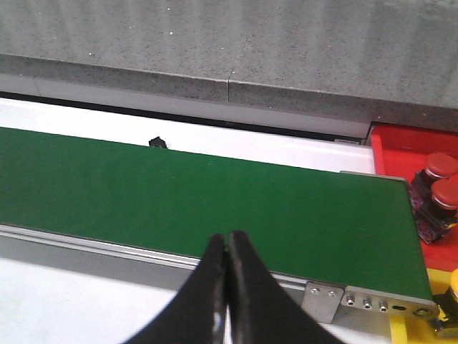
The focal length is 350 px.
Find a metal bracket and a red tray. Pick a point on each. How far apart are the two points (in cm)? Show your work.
Metal bracket: pixel (322, 297), depth ≈ 32.4 cm
Red tray: pixel (401, 148), depth ≈ 53.7 cm
Difference across the image ≈ 22.9 cm
Depth difference = 53.7 - 32.4 = 21.3 cm
Total distance = √(difference across the image² + depth difference²) = √(22.9² + 21.3²) = 31.3 cm
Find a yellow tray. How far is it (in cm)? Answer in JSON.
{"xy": [408, 330], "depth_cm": 34.6}
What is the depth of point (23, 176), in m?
0.42
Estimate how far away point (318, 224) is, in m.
0.36
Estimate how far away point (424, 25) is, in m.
0.68
